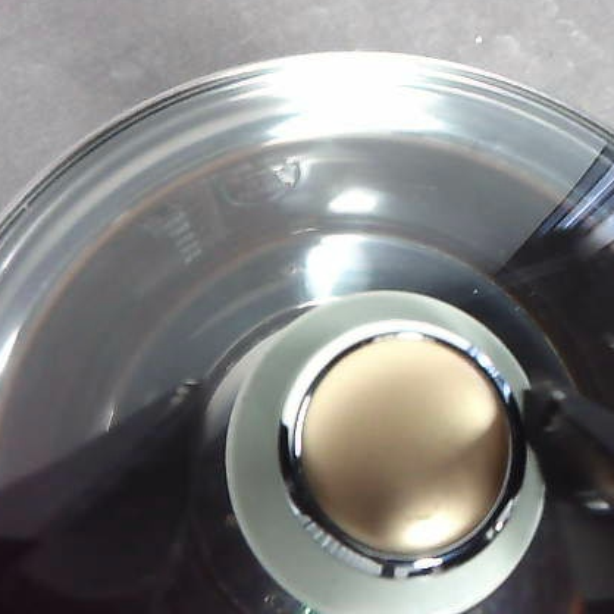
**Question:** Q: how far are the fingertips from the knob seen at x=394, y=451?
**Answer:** 0.017 m

